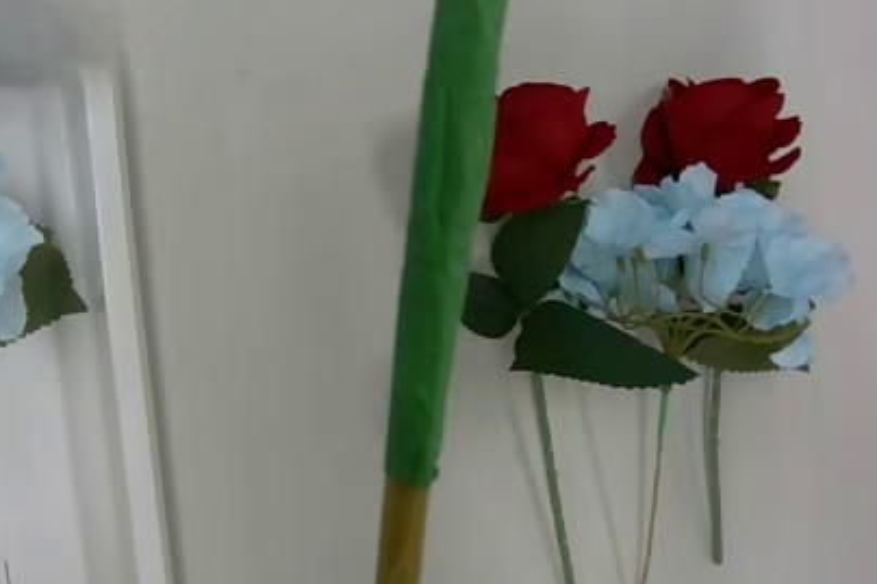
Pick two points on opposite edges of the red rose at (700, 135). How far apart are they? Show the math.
Actual span ≈ 8.7 cm
Edges: (641, 135), (797, 135)
Span in the image = 797 − 641 = 156 px
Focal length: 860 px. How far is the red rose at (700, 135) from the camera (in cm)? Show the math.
Distance = focal length × actual span / span in the image = 860 × 8.7 / 156 = 48.0 cm
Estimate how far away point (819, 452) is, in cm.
59.6
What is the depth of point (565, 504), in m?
0.517
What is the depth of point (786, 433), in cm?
58.1
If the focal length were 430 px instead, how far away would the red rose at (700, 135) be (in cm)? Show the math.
Distance = focal length × actual span / span in the image = 430 × 8.7 / 156 = 24.0 cm
